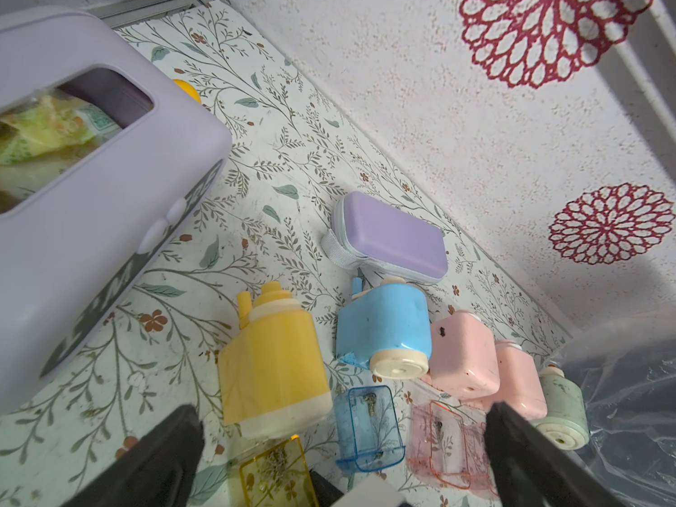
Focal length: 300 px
### How far away does pixel 581,370 sit from the point where this was shot? Use a full sentence.
The scene depth at pixel 581,370 is 40.4cm.

### Which one's further back, pixel 92,326 or pixel 97,248? Use a full sentence.
Comparing how far pixel 92,326 and pixel 97,248 are from the camera, the farther is pixel 92,326.

### which is nearer, the sharpener seen at 273,363 or pixel 162,454
Use a full sentence.
Weighing the sharpener seen at 273,363 against pixel 162,454 for camera distance, the nearer is pixel 162,454.

### Depth of pixel 529,124 from the viewer? Use a full sentence.
Pixel 529,124 is at a depth of 43.5cm.

